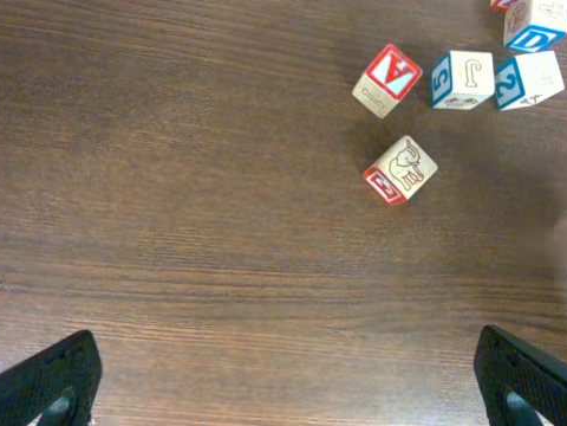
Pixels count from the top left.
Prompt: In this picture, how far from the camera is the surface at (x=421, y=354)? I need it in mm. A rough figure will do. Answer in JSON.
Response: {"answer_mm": 256}

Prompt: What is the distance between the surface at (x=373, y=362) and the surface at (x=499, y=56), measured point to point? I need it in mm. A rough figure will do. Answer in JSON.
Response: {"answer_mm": 251}

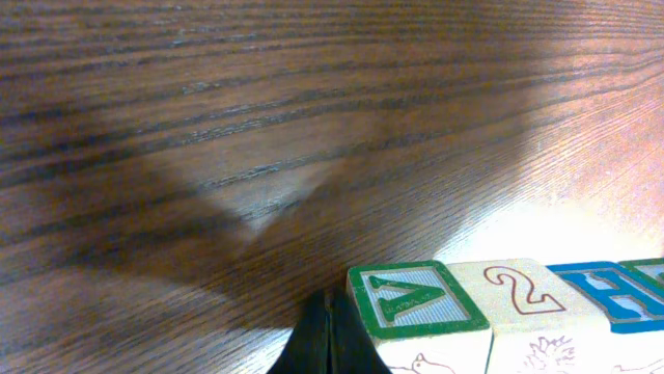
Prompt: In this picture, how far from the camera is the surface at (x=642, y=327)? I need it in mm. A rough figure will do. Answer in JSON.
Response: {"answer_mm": 84}

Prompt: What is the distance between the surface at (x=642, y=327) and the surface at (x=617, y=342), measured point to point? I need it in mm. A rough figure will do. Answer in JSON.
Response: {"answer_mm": 8}

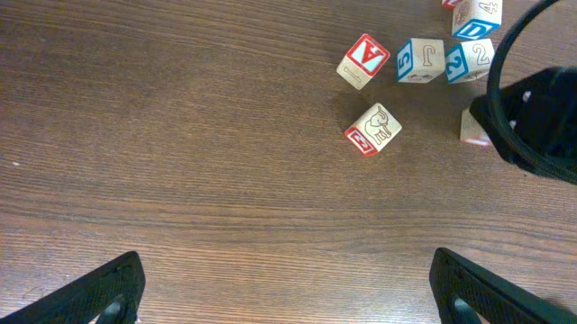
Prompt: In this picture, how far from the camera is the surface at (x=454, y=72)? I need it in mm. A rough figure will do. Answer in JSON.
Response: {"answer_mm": 278}

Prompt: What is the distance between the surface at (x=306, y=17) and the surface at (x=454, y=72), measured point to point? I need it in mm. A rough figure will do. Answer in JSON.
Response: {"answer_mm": 152}

